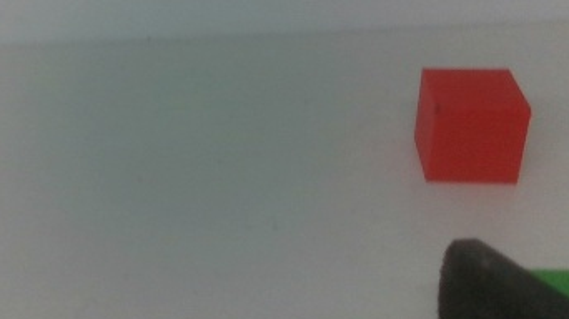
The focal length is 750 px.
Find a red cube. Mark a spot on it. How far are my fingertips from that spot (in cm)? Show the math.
Where the fingertips would meet: at (209, 305), depth: about 11.9 cm
Red cube: at (474, 112), depth: about 42.8 cm
Forward = object depth - fingertip depth = 42.8 - 11.9 = 30.9 cm
Right of the fingertips: about 16.1 cm
Down from the fingertips: about -3.0 cm
Straight-line distance = sqrt(forward^2 + right^2 + down^2) = sqrt(30.9^2 + 16.1^2 + (-3.0)^2) = 35.0 cm
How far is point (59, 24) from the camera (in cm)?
64.6
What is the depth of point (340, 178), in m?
0.46
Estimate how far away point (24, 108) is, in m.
0.56
